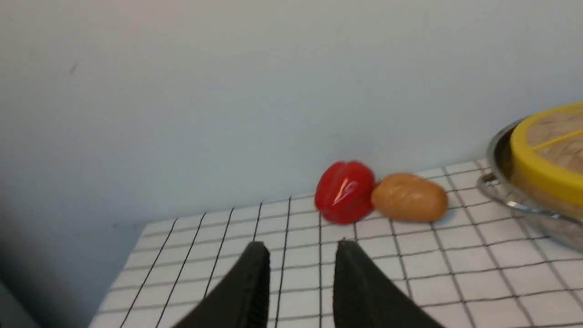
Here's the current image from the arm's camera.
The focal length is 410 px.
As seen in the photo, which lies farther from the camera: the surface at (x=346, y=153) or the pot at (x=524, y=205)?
the surface at (x=346, y=153)
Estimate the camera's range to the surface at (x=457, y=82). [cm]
about 56.6 centimetres
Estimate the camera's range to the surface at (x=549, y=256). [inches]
about 16.8 inches
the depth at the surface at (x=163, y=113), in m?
about 0.586 metres
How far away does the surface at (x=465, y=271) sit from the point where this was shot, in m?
about 0.435 metres
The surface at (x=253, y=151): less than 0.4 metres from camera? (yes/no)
no
